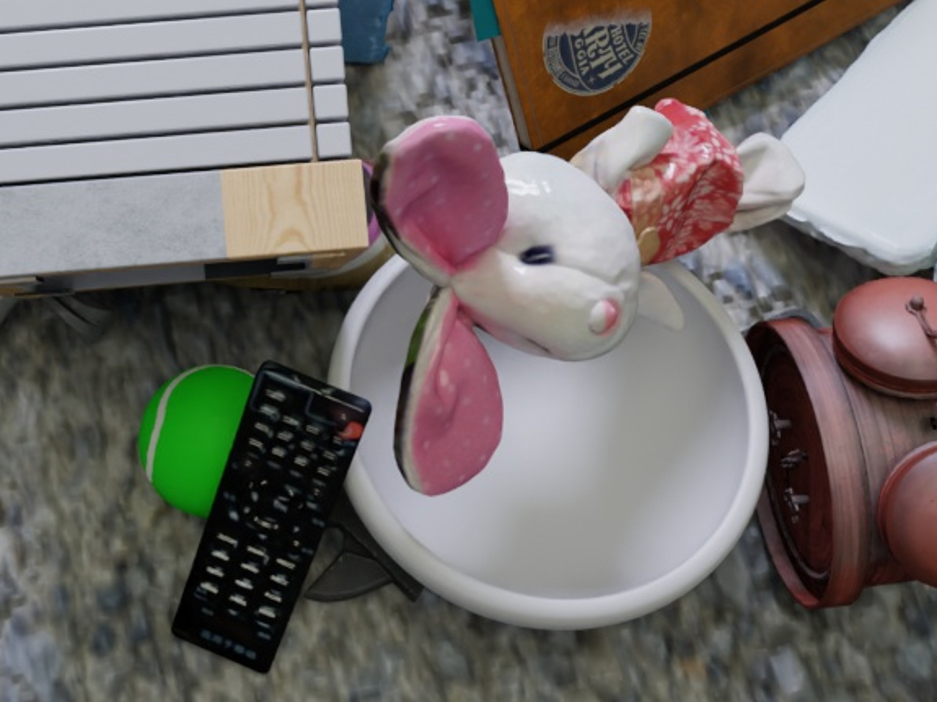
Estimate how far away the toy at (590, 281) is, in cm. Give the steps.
Edges: (400, 473), (784, 146)
Physical span ≈ 19.2 cm
Span in the image = √((784 - 400)² + (473 - 146)²) = 504 px
Focal length ≈ 1500 px
Distance from the camera = focal length · physical span / span in the image = 1500 · 19.2 / 504 = 57.1 cm
